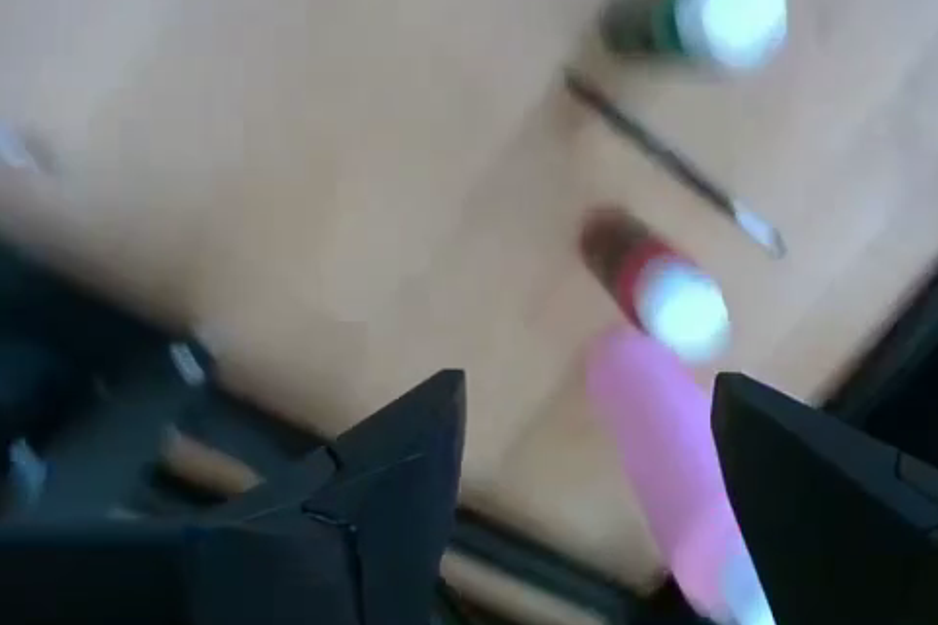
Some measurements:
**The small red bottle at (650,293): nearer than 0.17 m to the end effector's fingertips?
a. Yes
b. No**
a

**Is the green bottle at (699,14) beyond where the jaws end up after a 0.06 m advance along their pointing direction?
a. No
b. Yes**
b

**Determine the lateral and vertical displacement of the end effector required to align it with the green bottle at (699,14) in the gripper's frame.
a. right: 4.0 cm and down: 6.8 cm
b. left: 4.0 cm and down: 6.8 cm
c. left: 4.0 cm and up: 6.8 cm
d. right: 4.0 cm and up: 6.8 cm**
d

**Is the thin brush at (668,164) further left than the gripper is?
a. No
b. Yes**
a

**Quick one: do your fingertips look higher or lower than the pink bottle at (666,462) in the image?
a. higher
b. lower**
a

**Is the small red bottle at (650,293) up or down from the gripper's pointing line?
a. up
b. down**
b

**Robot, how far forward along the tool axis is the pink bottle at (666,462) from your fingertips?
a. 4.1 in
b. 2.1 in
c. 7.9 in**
a

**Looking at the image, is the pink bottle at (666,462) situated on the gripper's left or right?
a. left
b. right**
b

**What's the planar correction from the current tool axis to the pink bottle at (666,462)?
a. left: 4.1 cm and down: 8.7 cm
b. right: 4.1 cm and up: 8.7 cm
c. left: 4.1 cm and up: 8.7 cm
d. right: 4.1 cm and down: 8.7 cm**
d

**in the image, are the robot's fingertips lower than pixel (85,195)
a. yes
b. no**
a

